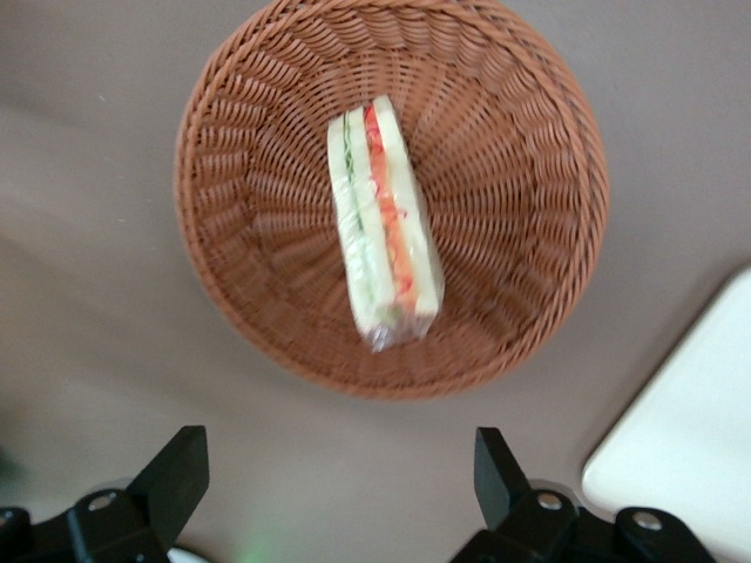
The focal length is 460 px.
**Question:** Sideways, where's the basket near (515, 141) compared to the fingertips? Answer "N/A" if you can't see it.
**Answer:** 0.108 meters right.

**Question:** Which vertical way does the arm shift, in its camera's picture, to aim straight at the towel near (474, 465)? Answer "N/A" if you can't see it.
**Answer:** N/A

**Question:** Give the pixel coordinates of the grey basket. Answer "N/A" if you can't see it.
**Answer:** N/A

